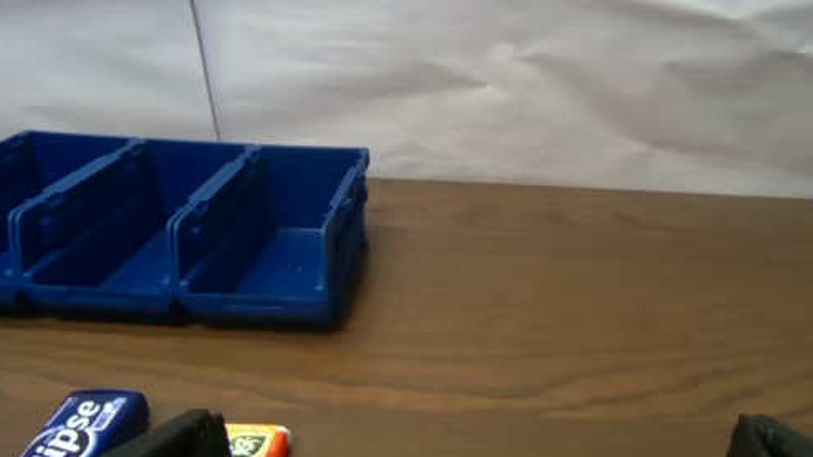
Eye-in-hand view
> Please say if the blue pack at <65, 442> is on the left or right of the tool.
Left
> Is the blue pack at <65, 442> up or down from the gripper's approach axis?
Down
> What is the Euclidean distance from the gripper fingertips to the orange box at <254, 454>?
218 millimetres
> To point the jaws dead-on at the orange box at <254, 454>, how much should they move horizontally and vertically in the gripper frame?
Left 117 millimetres, down 144 millimetres
